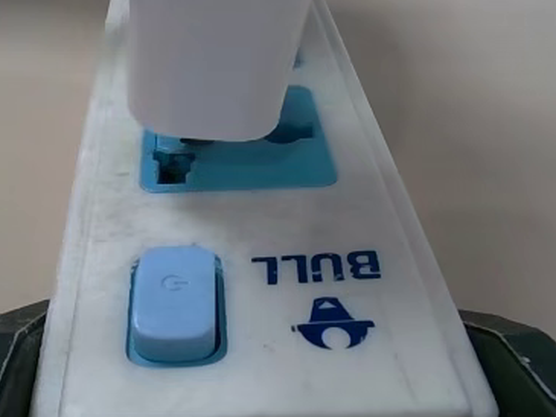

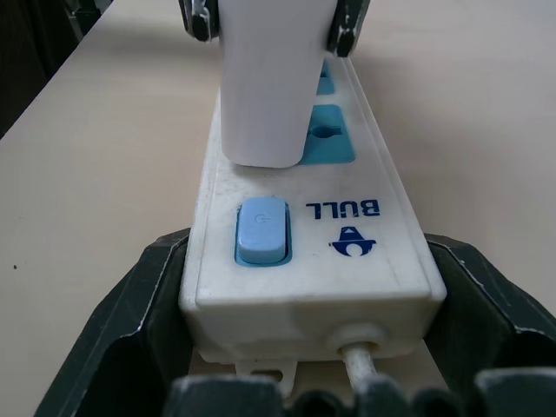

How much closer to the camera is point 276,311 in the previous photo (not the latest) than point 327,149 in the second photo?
2.5 centimetres.
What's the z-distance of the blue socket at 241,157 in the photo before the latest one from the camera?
10.4 centimetres.
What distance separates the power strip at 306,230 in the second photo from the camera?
8.2 centimetres.
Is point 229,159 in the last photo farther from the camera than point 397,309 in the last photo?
Yes.
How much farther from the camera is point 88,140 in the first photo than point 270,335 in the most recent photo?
3.3 centimetres.
